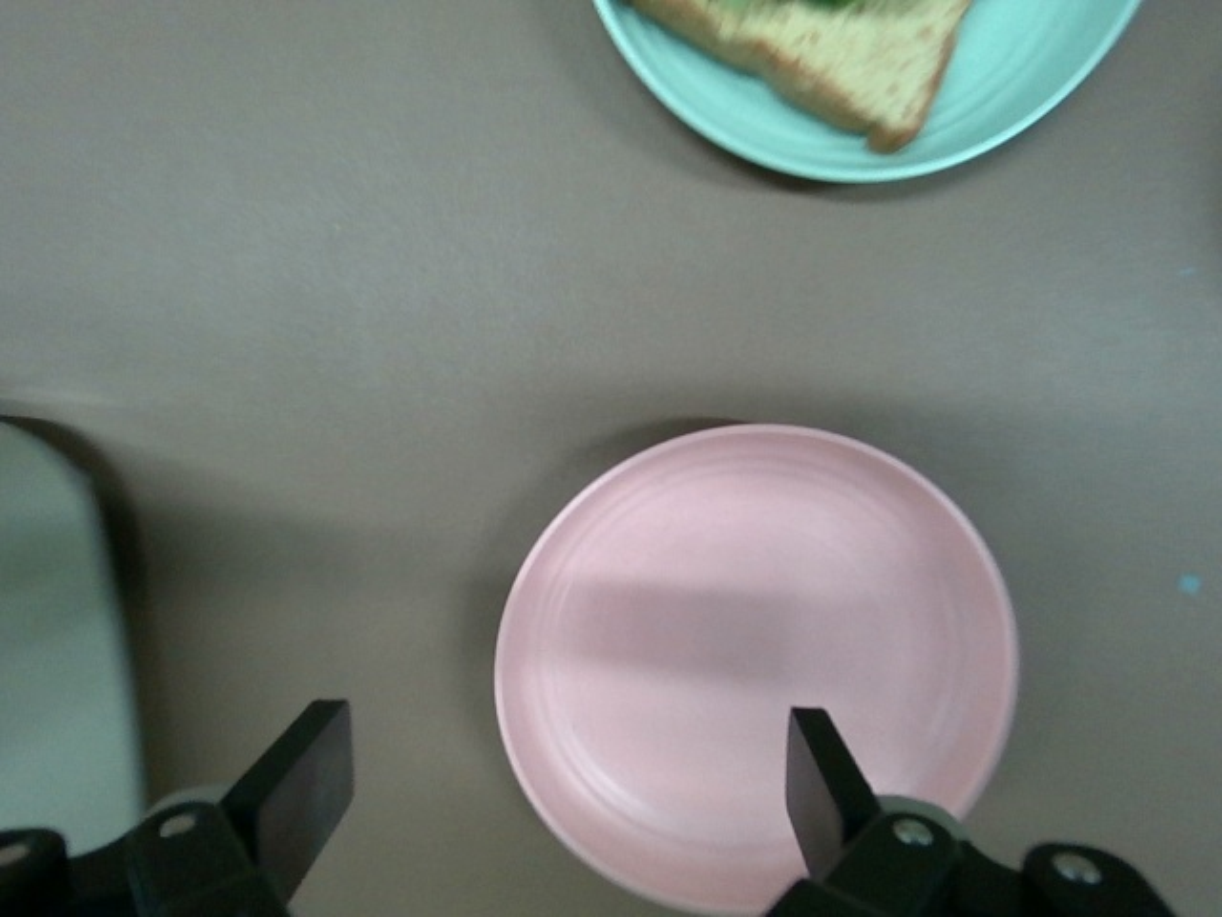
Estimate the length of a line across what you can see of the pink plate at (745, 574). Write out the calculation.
True size: about 19.9 cm
Opposite edges: (516, 770), (983, 547)
Apparent size = sqrt((983 - 516)^2 + (770 - 547)^2) = 518 px
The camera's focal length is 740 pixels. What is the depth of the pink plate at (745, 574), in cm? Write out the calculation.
Depth = focal length * true size / apparent size = 740 * 19.9 / 518 = 28.4 cm
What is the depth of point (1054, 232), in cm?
28.0
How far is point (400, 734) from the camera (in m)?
0.310
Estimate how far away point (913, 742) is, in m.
0.304
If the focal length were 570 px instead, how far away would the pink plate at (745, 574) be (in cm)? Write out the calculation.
Depth = focal length * true size / apparent size = 570 * 19.9 / 518 = 21.9 cm
